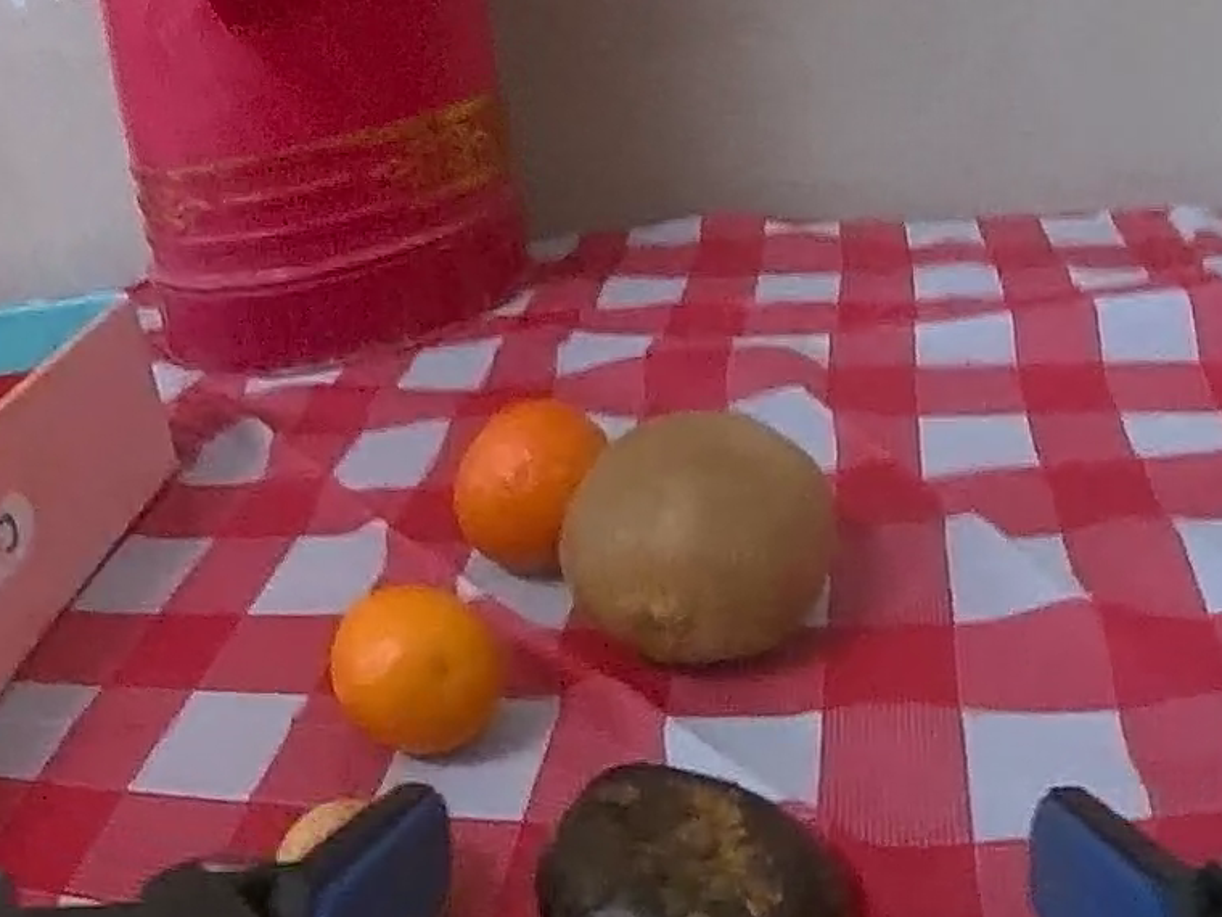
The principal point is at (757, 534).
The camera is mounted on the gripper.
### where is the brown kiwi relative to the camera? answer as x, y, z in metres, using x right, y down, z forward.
(-0.008, 0.002, 0.217)

